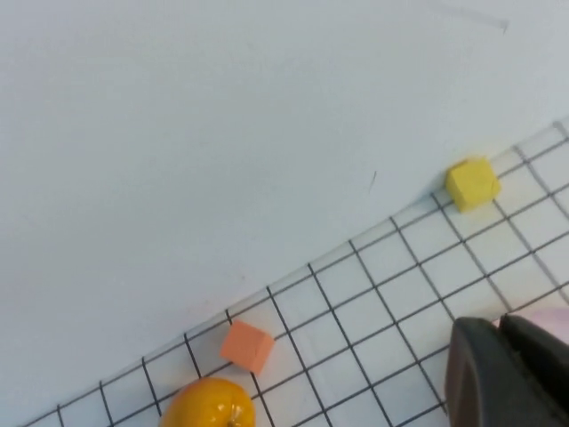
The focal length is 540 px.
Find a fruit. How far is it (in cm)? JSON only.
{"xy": [209, 404], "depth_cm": 46.7}
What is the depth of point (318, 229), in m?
0.511
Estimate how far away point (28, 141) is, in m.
0.271
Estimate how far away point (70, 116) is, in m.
0.270
